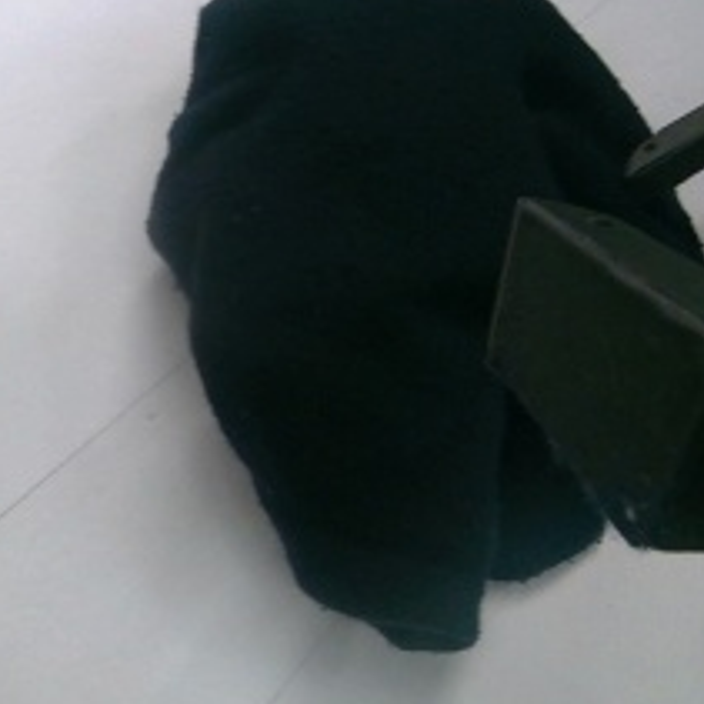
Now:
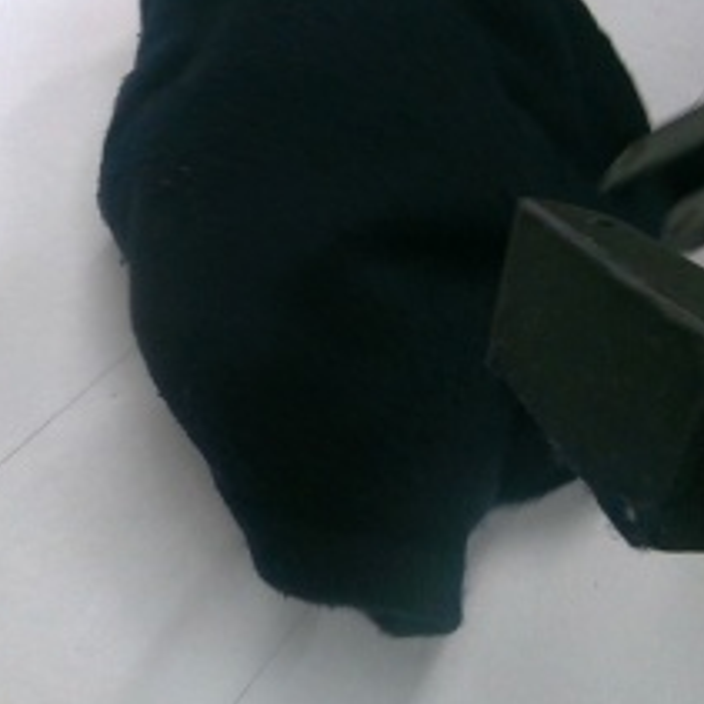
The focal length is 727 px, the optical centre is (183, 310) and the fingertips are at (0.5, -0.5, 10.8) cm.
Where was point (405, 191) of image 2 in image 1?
[435, 233]
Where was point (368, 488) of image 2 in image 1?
[396, 506]
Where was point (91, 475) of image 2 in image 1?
[132, 490]
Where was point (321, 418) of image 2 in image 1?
[355, 439]
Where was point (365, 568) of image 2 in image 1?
[390, 582]
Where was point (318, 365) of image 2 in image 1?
[353, 390]
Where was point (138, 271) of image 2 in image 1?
[199, 298]
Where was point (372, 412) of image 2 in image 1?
[401, 434]
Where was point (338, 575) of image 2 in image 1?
[364, 587]
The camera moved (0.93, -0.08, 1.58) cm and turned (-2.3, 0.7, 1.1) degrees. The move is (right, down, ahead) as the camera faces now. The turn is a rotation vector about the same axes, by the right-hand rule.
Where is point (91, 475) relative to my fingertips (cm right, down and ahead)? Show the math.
Same point in image 1: (132, 490)
Lens distortion: small
With the camera's turn undone = (132, 490) rotated by (2.3, -0.7, -1.1) degrees = (127, 460)
Disparity in x = 127 - 91 = 36 px
Pixels from centre = 127 - 183 = -56 px
Depth = (focal length * move right - pixels from centre * move ahead) / disparity = (727 * 0.93 - (-56) * 1.58) / 36 = (676.11 - (-88.48)) / 36 = 764.59 / 36 = 21.2 cm
Right of the camera = (x - centre x) * depth / focal length = (91 - 183) * 21.2 / 727 = -2.7 cm
Down from the camera = (y - centre y) * depth / focal length = (475 - 310) * 21.2 / 727 = 4.8 cm
From the fingertips = (right, down, depth) - fingertips = (-2.7, 4.8, 21.2) - (0.5, -0.5, 10.8) = (-3.2, 5.3, 10.4) cm
Is that point where the fingertips would close? no
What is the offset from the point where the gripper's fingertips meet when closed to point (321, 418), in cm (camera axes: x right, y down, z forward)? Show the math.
Same point in image 1: (355, 439)
Lens distortion: small
With the camera's turn undone = (355, 439) rotated by (2.3, -0.7, -1.1) degrees = (347, 406)
Disparity in x = 347 - 321 = 26 px
Pixels from centre = 347 - 183 = 164 px
Depth = (focal length * move right - pixels from centre * move ahead) / disparity = (727 * 0.93 - 164 * 1.58) / 26 = (676.11 - 259.12) / 26 = 416.99 / 26 = 16.0 cm
Right of the camera = (x - centre x) * depth / focal length = (321 - 183) * 16.0 / 727 = 3.0 cm
Down from the camera = (y - centre y) * depth / focal length = (418 - 310) * 16.0 / 727 = 2.4 cm
From the fingertips = (right, down, depth) - fingertips = (3.0, 2.4, 16.0) - (0.5, -0.5, 10.8) = (2.5, 2.9, 5.2) cm
Is that point where the fingertips would close? no
